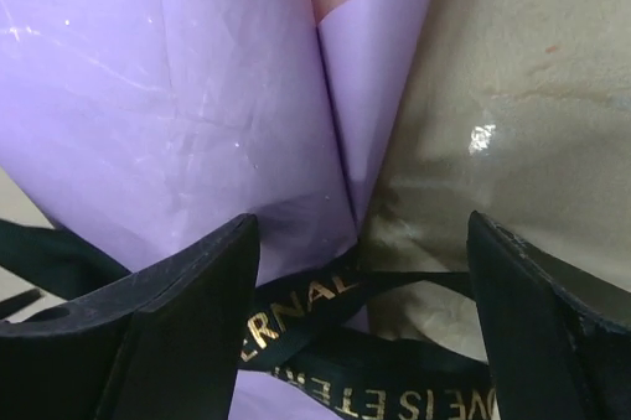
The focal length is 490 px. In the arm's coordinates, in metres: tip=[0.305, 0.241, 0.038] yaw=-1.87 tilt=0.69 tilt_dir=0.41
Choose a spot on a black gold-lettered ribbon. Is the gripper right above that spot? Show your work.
Black gold-lettered ribbon: pixel (415, 394)
Going straight down, the gripper lands at: (403, 189)
Offset right in the image ~ 0.023 m
Offset up in the image ~ -0.050 m
Image right, in the arm's axes = (cos(yaw), sin(yaw)) = (cos(-1.87), sin(-1.87)) = (-0.295, -0.956)
Image up, in the arm's axes = (-sin(yaw), cos(yaw)) = (0.956, -0.295)
Move = offset right * image right + offset up * image up = 0.023 * (-0.295, -0.956) + (-0.050) * (0.956, -0.295) = (-0.055, -0.007) m
Goal = tip + move = (0.305, 0.241) + (-0.055, -0.007) = (0.250, 0.234) m
Length of the move = sqrt((-0.055)**2 + (-0.007)**2) = 0.055 m
Lined up (within 0.02 m)? 0.055 >= 0.02, so no
